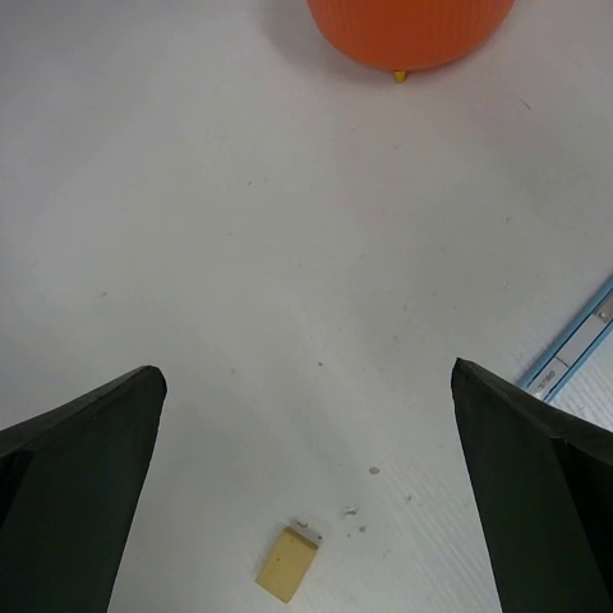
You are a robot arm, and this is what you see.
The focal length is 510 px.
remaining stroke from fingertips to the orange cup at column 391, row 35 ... 0.237 m
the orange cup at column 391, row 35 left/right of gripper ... right
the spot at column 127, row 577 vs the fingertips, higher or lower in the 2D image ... lower
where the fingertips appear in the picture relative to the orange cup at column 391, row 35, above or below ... below
